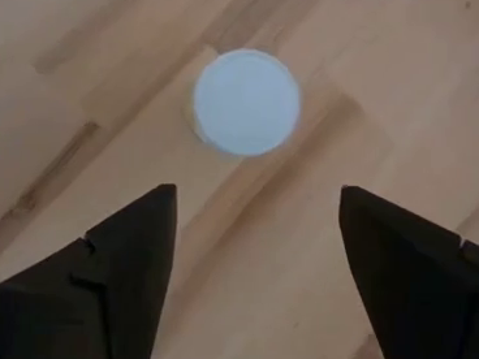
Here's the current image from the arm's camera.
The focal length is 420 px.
Judging by eye, the round white cap seen at (246, 93) is 10.6 cm from the camera.
The round white cap seen at (246, 93) measures 2.7 cm across.
